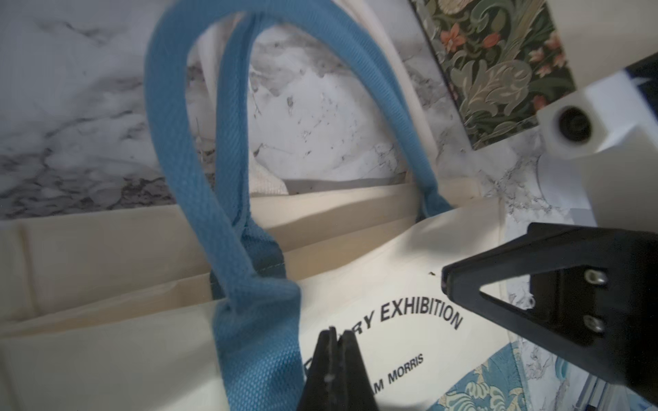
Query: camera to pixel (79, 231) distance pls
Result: Pixel (79, 231) sits about 10.8 cm away.
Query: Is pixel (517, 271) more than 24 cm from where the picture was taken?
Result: No.
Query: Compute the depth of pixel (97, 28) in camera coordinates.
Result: Around 12.5 cm.
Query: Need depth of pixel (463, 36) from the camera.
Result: That's 25.3 cm.
